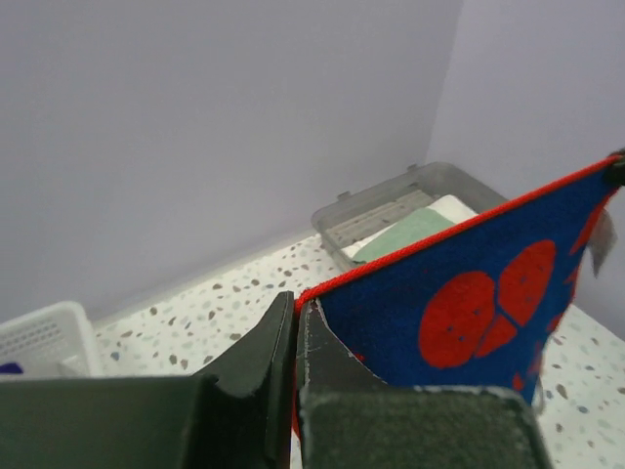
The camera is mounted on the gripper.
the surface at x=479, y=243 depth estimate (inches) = 7.5
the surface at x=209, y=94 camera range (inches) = 23.3
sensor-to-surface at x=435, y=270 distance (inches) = 7.0
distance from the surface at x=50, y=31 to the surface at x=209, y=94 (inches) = 8.2
